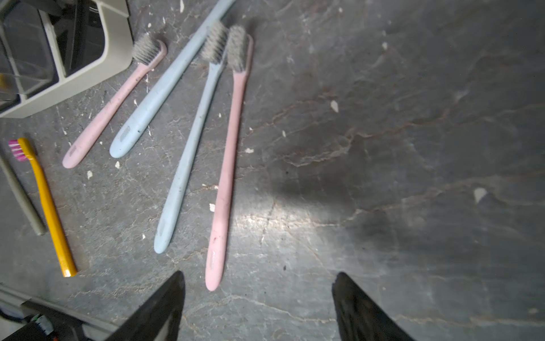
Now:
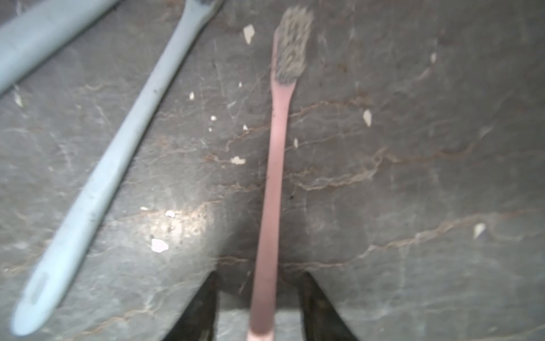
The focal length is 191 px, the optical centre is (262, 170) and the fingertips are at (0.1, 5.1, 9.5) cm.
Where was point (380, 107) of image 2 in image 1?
[344, 96]
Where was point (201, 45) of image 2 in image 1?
[220, 85]
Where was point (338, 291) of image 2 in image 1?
[335, 248]
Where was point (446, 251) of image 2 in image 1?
[441, 216]
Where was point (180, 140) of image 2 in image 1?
[217, 142]
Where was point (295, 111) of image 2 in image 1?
[280, 112]
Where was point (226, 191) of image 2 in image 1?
[245, 171]
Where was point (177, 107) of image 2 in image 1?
[213, 123]
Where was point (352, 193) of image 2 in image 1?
[333, 166]
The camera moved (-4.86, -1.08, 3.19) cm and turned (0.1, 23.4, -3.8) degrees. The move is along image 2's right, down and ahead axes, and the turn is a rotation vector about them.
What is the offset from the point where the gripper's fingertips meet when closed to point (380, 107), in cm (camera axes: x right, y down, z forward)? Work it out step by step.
Same point in image 1: (344, 96)
Lens distortion: small
Corrected for the turn = (344, 96) rotated by (-0.1, -23.4, 3.8) degrees = (266, 105)
Disparity in x = 266 - 380 = -114 px
Pixels from centre = 266 - 262 = 4 px
Depth = (focal length · move right - pixels from centre · move ahead) / disparity = (191 · (-4.86) - 4 · 3.19) / (-114) = (-928.26 - 12.76) / (-114) = -941.02 / (-114) = 8.3 cm
Right of the camera = (x - centre x) · depth / focal length = (380 - 262) · 8.3 / 191 = 5.1 cm
Down from the camera = (y - centre y) · depth / focal length = (107 - 170) · 8.3 / 191 = -2.7 cm
From the fingertips = (right, down, depth) - fingertips = (5.1, -2.7, 8.3) - (0.1, 5.1, 9.5) = (5.0, -7.8, -1.2) cm
Between the fingers? no
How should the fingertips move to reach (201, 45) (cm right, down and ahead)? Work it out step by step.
Same point in image 1: (220, 85)
Lens distortion: small
Corrected for the turn = (220, 85) rotated by (-0.1, -23.4, 3.8) degrees = (132, 63)
Disparity in x = 132 - 201 = -69 px
Pixels from centre = 132 - 262 = -130 px
Depth = (focal length · move right - pixels from centre · move ahead) / disparity = (191 · (-4.86) - (-130) · 3.19) / (-69) = (-928.26 - (-414.7)) / (-69) = -513.56 / (-69) = 7.4 cm
Right of the camera ≈ -2.4 cm
Down from the camera ≈ -4.5 cm
From the fingertips = (right, down, depth) - fingertips = (-2.4, -4.5, 7.4) - (0.1, 5.1, 9.5) = (-2.5, -9.6, -2.1) cm
Between the fingers? no
